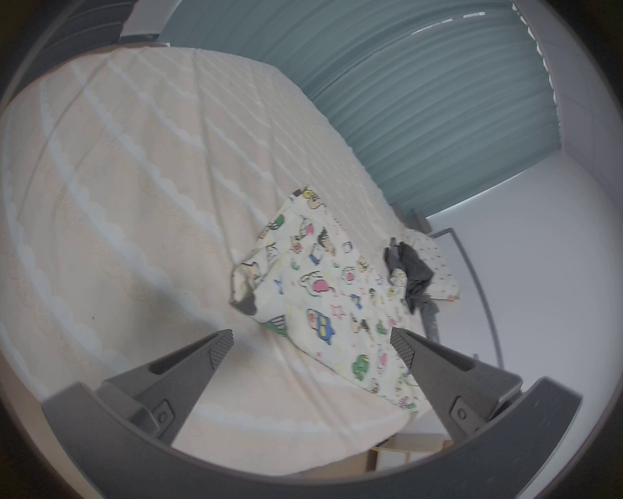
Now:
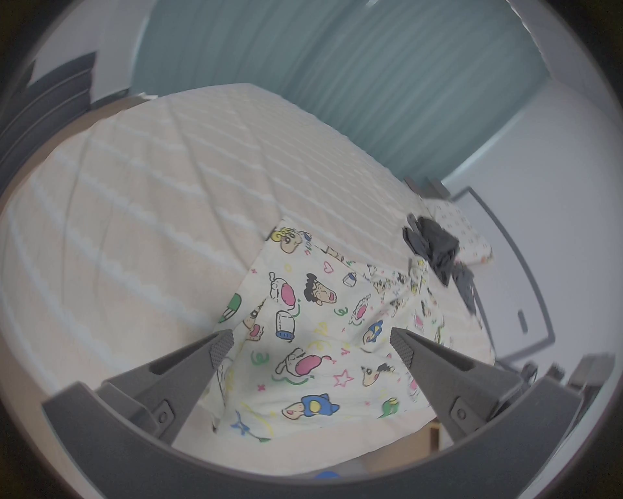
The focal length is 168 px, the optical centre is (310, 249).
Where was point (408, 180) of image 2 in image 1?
[396, 207]
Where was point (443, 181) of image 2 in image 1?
[428, 217]
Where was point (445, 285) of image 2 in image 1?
[411, 312]
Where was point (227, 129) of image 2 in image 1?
[244, 99]
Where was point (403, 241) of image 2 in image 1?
[382, 261]
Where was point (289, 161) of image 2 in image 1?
[295, 150]
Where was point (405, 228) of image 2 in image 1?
[386, 249]
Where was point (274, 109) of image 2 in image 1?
[293, 99]
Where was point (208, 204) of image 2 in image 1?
[204, 159]
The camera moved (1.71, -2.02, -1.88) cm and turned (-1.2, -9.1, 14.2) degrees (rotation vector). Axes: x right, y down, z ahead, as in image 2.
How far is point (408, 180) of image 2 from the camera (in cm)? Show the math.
In image 1: (396, 207)
Lens distortion: too large to triangulate
Depth by eye ≈ 156.2 cm
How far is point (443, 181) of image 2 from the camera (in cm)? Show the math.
In image 1: (428, 217)
Lens distortion: too large to triangulate
Depth by eye ≈ 148.8 cm
